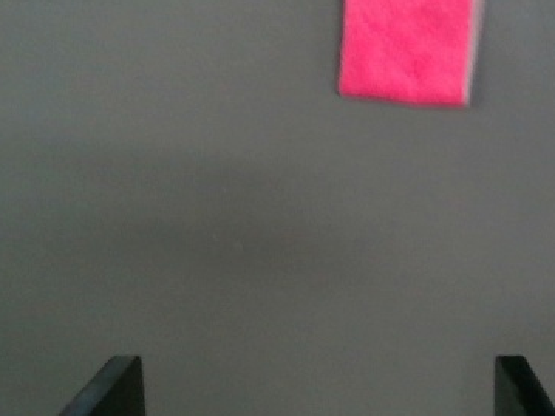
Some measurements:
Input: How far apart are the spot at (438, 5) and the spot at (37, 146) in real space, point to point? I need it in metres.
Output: Roughly 0.43 m in a straight line.
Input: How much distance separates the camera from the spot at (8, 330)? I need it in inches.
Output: It's about 28 in away.
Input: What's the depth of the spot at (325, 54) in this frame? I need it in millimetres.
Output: About 557 mm.
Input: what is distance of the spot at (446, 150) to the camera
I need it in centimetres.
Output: 56 cm.
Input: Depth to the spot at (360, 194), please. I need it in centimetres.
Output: 59 cm from the camera.
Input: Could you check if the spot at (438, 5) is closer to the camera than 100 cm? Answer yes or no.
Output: yes
